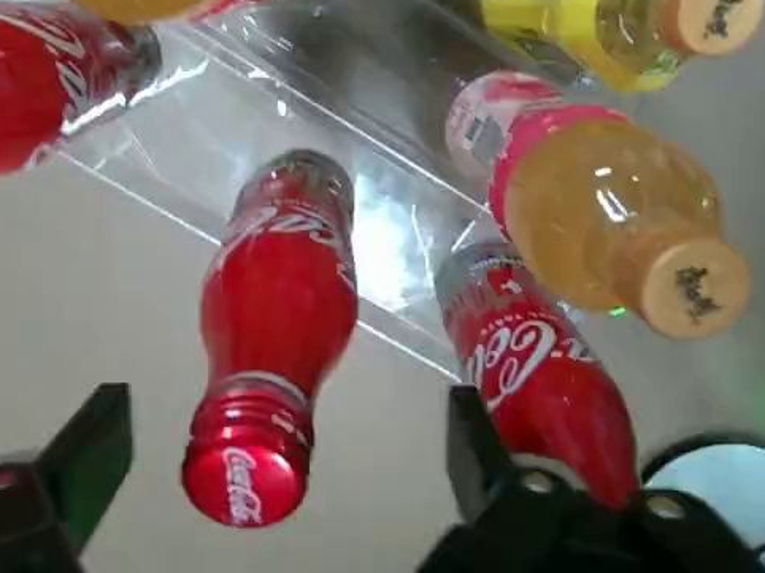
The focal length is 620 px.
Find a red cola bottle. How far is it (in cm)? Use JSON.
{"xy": [281, 288], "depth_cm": 17.5}
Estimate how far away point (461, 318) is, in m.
0.265
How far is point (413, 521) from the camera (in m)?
0.558
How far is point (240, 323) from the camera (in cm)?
16.6
